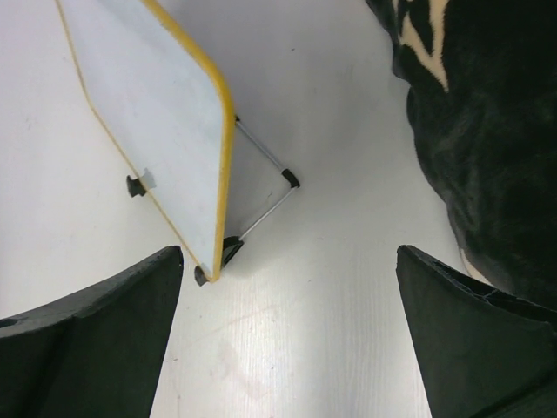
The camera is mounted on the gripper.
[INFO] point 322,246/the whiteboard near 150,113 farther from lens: point 322,246
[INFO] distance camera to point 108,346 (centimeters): 9.1
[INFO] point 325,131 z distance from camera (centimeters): 45.7
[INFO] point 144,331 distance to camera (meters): 0.113
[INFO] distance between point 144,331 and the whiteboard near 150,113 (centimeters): 27.5
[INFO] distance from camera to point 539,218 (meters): 0.181
